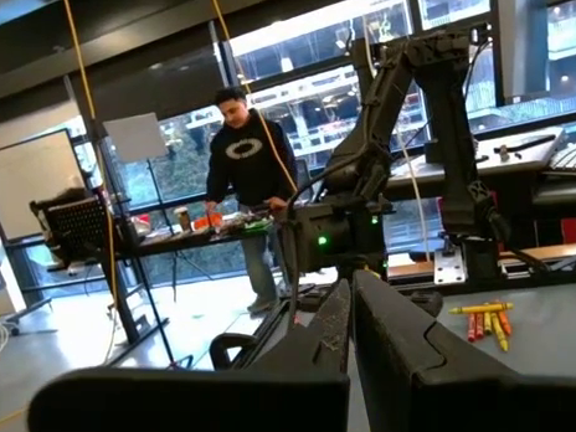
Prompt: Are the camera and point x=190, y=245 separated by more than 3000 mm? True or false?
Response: false

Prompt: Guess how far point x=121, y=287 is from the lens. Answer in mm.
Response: 2732 mm, roughly.

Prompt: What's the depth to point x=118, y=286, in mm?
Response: The depth is 2656 mm.

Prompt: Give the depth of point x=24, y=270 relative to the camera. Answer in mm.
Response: Maybe 4070 mm.

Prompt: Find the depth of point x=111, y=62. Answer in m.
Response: Approximately 3.523 m.

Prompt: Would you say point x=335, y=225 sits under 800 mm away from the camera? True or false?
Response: true

